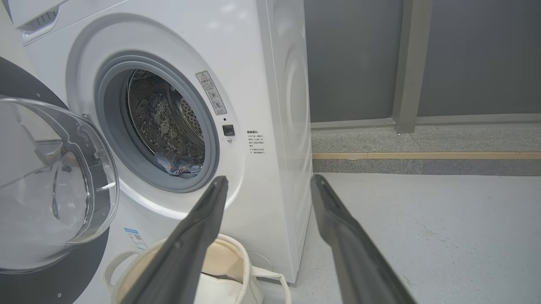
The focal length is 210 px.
Distance (the spot at pixel [437, 244], the spot at pixel [490, 45]) (inches): 43.0
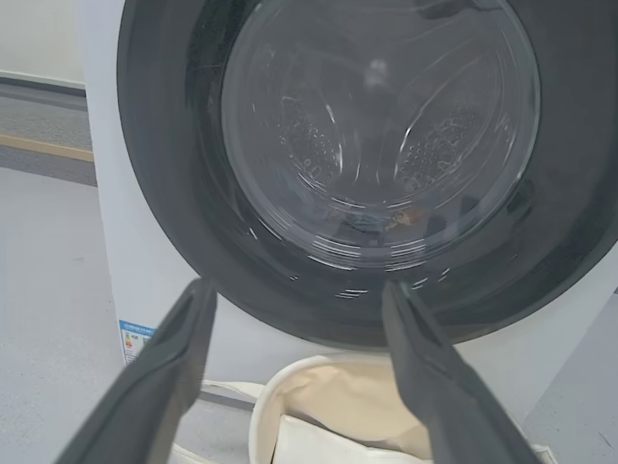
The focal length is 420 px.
Distance (the spot at pixel [449, 251], the spot at pixel [514, 238]) (inches): 2.9
